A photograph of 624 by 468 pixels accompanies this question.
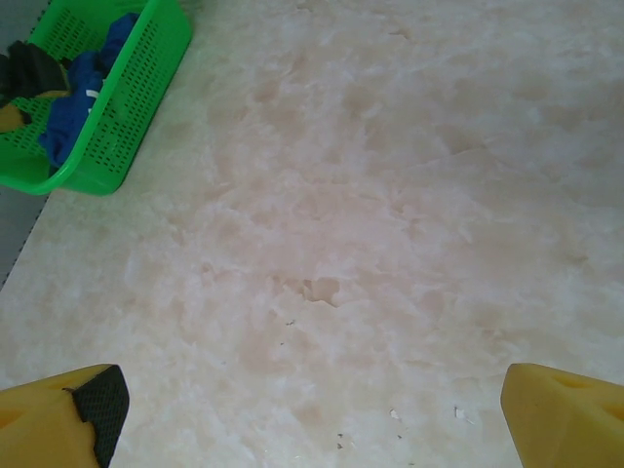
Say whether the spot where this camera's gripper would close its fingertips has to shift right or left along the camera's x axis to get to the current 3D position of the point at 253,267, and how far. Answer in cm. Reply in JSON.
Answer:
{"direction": "left", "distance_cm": 6.4}

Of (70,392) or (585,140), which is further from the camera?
(585,140)

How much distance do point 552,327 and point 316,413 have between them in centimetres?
20.8

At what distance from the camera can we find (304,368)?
0.360 m

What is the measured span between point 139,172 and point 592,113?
21.16 inches

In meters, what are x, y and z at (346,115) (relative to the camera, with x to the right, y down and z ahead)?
(0.039, -0.139, 0.435)

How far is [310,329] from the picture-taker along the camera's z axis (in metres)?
0.370

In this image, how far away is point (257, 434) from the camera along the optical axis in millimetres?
357

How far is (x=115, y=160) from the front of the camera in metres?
0.520

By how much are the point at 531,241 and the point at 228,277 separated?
30.0 centimetres

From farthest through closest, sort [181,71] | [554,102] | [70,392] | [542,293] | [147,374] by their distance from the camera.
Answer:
1. [181,71]
2. [147,374]
3. [554,102]
4. [542,293]
5. [70,392]

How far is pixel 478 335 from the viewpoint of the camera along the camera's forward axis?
31.1 cm

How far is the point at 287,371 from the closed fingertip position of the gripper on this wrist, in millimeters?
289

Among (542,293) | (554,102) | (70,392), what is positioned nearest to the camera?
(70,392)

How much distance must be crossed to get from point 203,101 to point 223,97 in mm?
36

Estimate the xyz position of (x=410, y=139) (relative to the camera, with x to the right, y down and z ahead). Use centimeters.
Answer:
(10.1, -10.1, 39.3)

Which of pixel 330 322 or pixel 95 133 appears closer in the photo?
pixel 330 322

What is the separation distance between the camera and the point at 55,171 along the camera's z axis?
20.88 inches

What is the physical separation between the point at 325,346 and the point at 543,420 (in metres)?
0.289

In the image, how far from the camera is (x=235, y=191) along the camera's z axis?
463mm

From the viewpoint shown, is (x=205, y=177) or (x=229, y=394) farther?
(x=205, y=177)

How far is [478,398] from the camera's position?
0.297 m

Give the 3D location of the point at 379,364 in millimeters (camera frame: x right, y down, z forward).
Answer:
(59, 110, 334)

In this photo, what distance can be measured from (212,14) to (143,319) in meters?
0.477

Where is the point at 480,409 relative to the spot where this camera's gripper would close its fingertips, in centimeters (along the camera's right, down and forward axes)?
(13.0, 9.8, 20.1)

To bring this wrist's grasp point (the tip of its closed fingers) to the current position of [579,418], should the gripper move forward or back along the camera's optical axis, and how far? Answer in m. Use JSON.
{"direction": "back", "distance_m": 0.025}

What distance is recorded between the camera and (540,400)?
7.9cm
